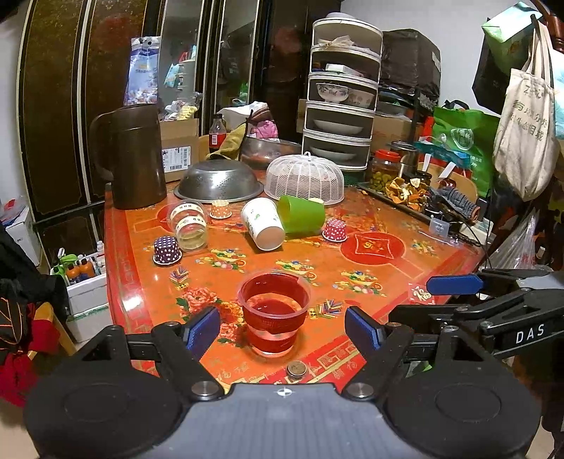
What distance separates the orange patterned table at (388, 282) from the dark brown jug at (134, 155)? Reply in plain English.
Straight line: 59.9 centimetres.
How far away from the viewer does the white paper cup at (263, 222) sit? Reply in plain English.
That's 42.5 centimetres.
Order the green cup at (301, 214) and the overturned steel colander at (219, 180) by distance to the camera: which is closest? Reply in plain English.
Pretty sure it's the green cup.
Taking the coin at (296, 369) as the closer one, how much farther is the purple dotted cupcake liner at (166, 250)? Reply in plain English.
By about 12.9 centimetres.
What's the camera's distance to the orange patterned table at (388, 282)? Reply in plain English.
It's about 40.2 centimetres away.
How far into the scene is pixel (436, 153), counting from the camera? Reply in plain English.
Pixel (436, 153) sits about 97.5 centimetres away.
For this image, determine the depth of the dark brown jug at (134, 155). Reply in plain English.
It's roughly 51.8 centimetres from the lens.
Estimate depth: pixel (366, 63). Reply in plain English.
Estimated at 62.0 centimetres.
